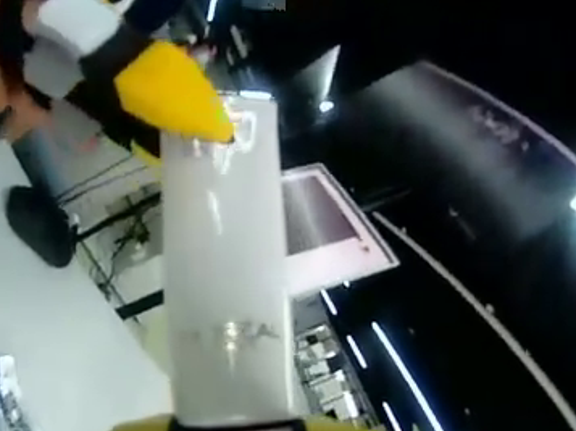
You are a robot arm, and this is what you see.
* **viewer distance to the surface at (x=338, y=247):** 63.7 centimeters
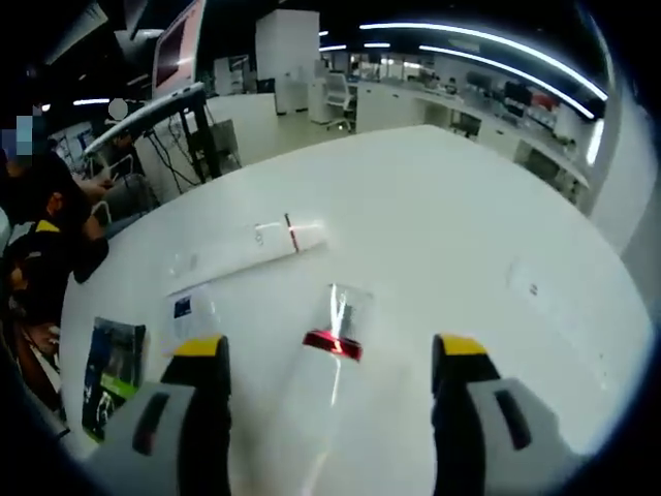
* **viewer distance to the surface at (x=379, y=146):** 44.5 centimeters
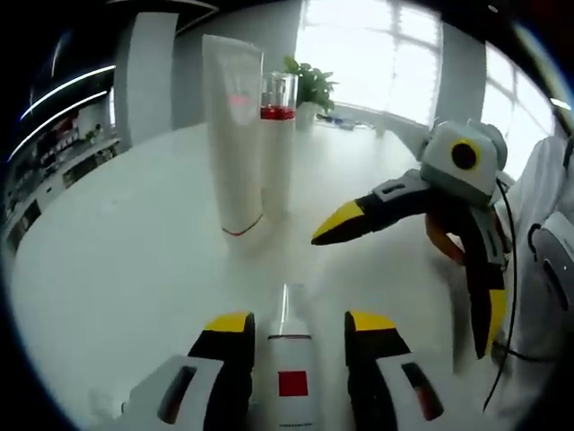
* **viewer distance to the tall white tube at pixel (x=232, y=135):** 11.2 centimeters
